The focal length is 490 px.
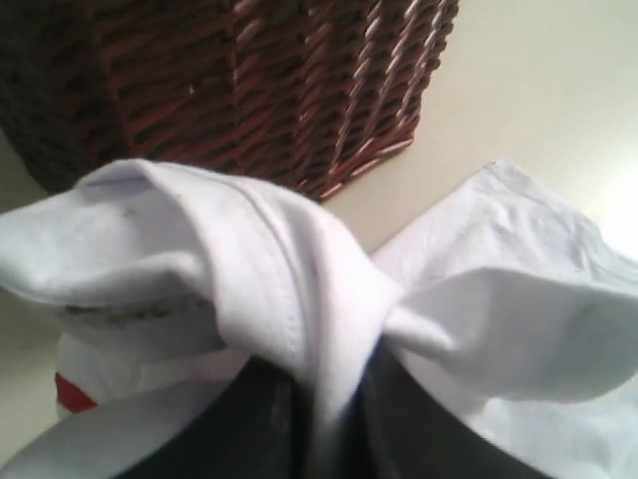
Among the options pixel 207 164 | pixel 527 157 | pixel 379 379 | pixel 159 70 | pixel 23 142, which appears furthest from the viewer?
pixel 527 157

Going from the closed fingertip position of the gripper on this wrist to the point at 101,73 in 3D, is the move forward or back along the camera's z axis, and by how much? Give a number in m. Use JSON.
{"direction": "forward", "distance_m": 0.063}

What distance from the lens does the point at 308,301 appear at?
3.67 inches

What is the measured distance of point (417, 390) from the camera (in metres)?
0.08

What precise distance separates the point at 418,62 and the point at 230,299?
0.984 ft

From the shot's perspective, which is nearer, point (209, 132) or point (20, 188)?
point (209, 132)

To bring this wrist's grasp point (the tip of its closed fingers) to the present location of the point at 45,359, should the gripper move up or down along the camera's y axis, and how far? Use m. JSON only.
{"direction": "down", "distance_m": 0.054}

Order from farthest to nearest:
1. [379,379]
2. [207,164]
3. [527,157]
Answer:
[527,157]
[207,164]
[379,379]

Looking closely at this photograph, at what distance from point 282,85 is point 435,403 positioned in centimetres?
19.8

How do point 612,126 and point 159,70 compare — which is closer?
point 159,70

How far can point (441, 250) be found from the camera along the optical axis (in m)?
0.36

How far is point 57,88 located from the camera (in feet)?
0.62

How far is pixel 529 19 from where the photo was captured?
0.58 meters

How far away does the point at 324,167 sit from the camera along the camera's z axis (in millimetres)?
341

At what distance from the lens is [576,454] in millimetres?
270

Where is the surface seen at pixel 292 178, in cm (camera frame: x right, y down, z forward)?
(-1.6, -2.6, 32.3)

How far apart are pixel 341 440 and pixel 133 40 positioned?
0.16 metres

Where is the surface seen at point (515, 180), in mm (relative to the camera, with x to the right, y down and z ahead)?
(167, -31, 415)

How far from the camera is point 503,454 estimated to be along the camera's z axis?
0.203ft

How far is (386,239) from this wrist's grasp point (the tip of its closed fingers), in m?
0.26

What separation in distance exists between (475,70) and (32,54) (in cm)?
43.5

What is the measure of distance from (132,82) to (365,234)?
22.0cm

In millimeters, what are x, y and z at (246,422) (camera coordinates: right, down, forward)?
(-10, 30, 72)

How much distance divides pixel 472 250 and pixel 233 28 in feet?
0.80

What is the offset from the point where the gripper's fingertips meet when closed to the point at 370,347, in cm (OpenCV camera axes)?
(0.9, -0.7, -2.6)

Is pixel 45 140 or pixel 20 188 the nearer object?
pixel 45 140

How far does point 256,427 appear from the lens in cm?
7.0
